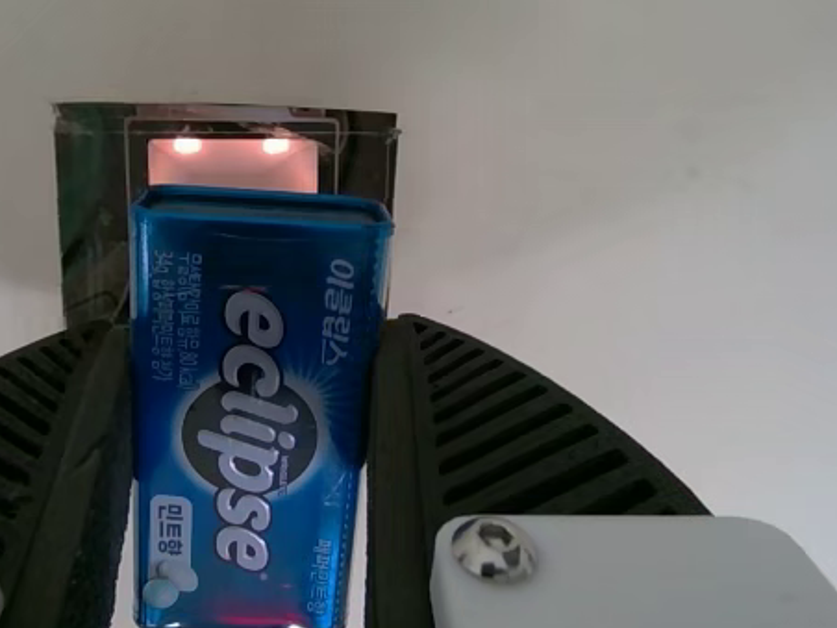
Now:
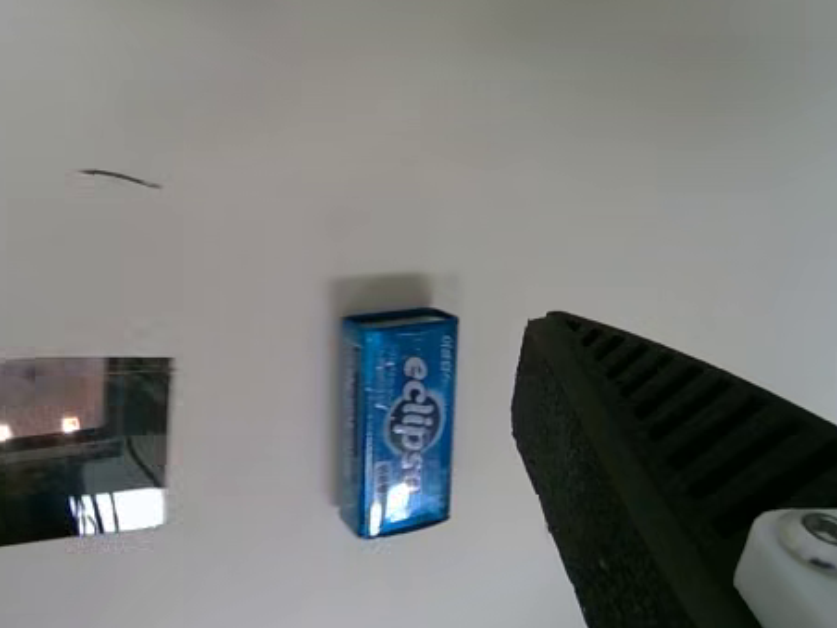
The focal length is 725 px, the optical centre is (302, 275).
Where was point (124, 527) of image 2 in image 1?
hidden
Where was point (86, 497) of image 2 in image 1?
hidden
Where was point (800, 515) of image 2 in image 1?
on the gripper
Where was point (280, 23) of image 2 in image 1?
out of view
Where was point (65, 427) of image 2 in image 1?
hidden
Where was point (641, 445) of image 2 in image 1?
on the gripper
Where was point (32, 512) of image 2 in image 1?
hidden
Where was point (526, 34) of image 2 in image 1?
out of view
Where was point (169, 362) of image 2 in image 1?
[392, 114]
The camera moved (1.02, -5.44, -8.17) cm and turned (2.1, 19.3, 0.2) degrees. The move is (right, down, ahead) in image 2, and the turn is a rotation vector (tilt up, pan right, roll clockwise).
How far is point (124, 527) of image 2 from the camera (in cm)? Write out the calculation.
In image 1: hidden, so can't triangulate
Estimated depth: about 23.3 cm
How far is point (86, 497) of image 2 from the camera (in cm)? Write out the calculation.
In image 1: hidden, so can't triangulate
Estimated depth: about 22.6 cm
